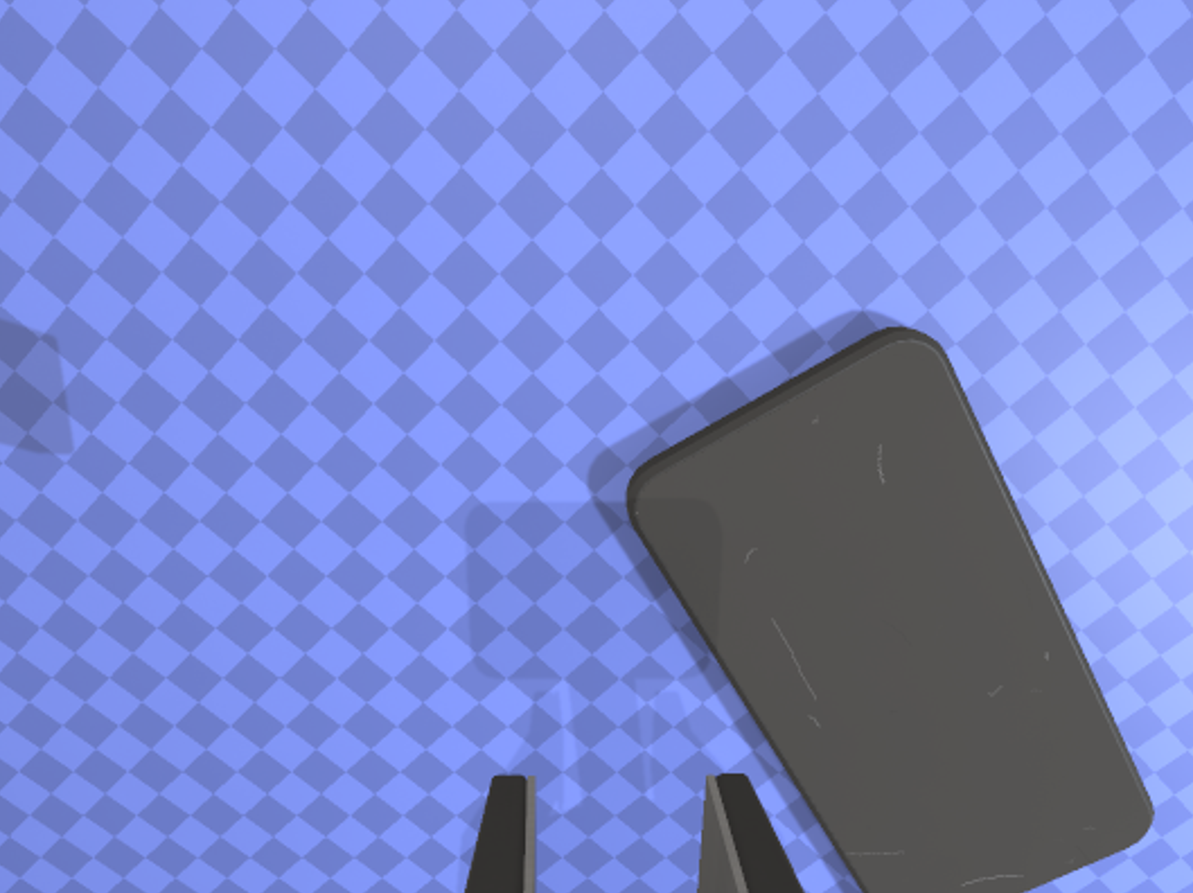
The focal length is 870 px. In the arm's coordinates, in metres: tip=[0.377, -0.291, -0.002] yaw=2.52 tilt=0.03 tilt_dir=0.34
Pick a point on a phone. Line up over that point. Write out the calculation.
Phone: at (894, 632)
Going straight down, the gripper lands at: (594, 559)
Offset right in the image ≈ 0.067 m
Offset up in the image ≈ -0.014 m
Image right, in the arm's axes = (cos(yaw), sin(yaw)) = (cos(2.52), sin(2.52)) = (-0.813, 0.582)
Image up, in the arm's axes = (-sin(yaw), cos(yaw)) = (-0.582, -0.813)
Move = offset right × image right + offset up × image up = 0.067 × (-0.813, 0.582) + (-0.014) × (-0.582, -0.813) = (-0.046, 0.050) m
Goal = tip + move = (0.377, -0.291) + (-0.046, 0.050) = (0.331, -0.241) m
Distance to move = √((-0.046)² + 0.050²) = 0.068 m
Already lined up (within 0.02 m)? 0.068 ≥ 0.02, so no
